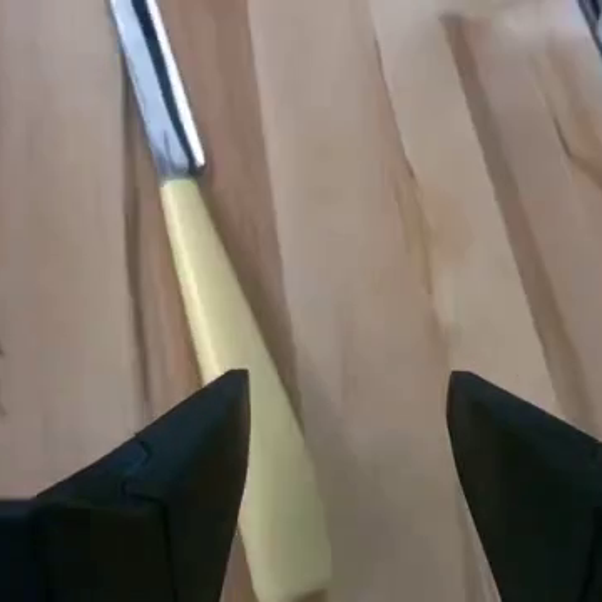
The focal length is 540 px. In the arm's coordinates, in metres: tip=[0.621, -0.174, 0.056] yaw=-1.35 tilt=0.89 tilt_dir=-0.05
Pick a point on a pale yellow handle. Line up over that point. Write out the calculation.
Pale yellow handle: pixel (280, 520)
Going straight down, the gripper lands at: (305, 442)
Gap right in the picture ≈ -0.005 m
Gap up in the picture ≈ -0.018 m
Picture right, in the arm's axes = (cos(yaw), sin(yaw)) = (cos(-1.35), sin(-1.35)) = (0.219, -0.976)
Picture up, in the arm's axes = (-sin(yaw), cos(yaw)) = (0.976, 0.219)
Move = gap right × picture right + gap up × picture up = -0.005 × (0.219, -0.976) + (-0.018) × (0.976, 0.219) = (-0.019, 0.001) m
New position = tip + move = (0.621, -0.174) + (-0.019, 0.001) = (0.602, -0.173) m
Distance to move = √((-0.019)² + 0.001²) = 0.019 m
Lined up to begin with (within 0.02 m)? 0.019 < 0.02, so yes
